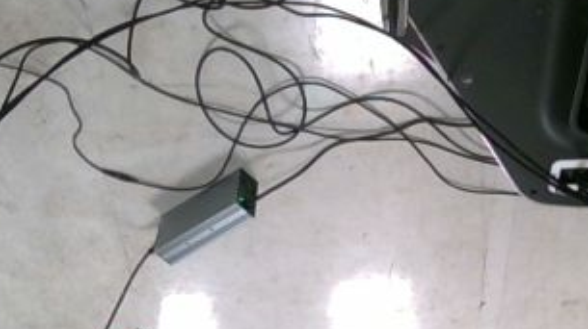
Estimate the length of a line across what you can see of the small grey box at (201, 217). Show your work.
Actual size: about 22.0 cm
Edges: (154, 246), (255, 186)
Size in the image = sqrt((255 - 154)^2 + (246 - 186)^2) = 117 px
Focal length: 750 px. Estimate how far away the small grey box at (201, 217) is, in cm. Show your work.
Depth = focal length * actual size / size in the image = 750 * 22.0 / 117 = 141.0 cm
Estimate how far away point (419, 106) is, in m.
1.349
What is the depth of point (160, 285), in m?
1.634
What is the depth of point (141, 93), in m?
1.295
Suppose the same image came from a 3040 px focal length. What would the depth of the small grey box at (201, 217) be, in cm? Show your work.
Depth = focal length * actual size / size in the image = 3040 * 22.0 / 117 = 571.6 cm
